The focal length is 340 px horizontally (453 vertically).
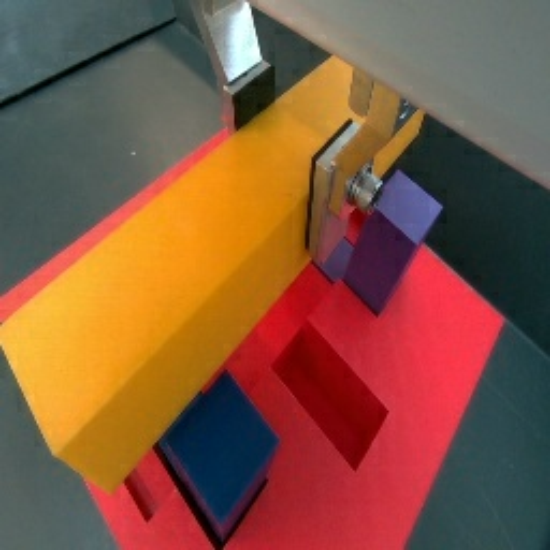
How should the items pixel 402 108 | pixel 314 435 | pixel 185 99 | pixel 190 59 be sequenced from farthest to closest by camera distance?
pixel 190 59 > pixel 185 99 > pixel 314 435 > pixel 402 108

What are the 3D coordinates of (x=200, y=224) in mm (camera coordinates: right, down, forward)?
(-22, -12, 109)

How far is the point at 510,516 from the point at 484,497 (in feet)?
0.056

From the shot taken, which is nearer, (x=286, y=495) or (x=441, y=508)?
(x=286, y=495)

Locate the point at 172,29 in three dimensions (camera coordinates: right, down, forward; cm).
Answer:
(-12.5, -24.1, 43.4)

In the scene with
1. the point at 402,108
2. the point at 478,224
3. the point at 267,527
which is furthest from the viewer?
the point at 478,224

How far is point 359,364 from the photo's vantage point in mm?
200

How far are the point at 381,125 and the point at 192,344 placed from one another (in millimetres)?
74

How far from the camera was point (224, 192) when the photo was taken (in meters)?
0.116

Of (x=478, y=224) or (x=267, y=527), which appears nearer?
(x=267, y=527)

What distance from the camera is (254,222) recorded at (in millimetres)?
110

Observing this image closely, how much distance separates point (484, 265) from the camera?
0.942 feet

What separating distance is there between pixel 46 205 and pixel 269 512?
27.5 centimetres

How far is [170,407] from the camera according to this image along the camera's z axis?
109mm

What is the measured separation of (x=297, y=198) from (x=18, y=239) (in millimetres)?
274

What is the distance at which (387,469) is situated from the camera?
0.175 m

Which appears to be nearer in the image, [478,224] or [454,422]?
[454,422]

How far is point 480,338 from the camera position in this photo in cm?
21.4

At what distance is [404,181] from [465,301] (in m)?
0.084

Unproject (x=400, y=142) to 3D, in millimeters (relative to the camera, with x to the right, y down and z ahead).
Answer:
(70, -53, 177)

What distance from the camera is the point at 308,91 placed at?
14.5 centimetres

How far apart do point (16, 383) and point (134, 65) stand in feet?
0.960

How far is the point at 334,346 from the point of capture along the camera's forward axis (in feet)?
0.668
